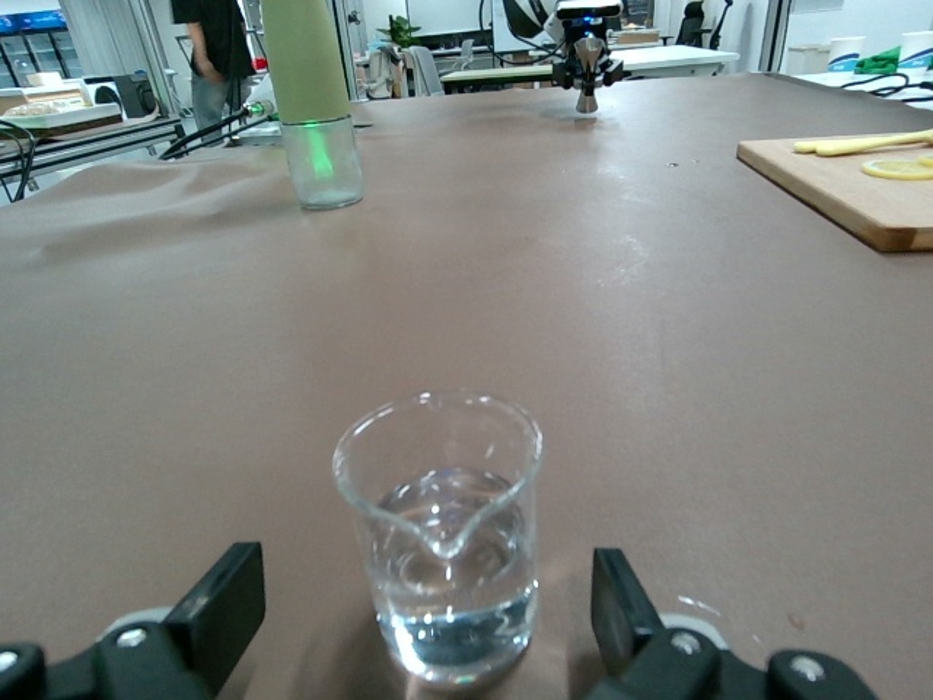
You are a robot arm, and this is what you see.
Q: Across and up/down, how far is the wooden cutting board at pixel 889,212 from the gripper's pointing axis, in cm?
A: 30.2cm to the right; 13.0cm up
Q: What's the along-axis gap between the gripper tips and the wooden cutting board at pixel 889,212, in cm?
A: ~23.4cm
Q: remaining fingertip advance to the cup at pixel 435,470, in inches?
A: ~2.0in
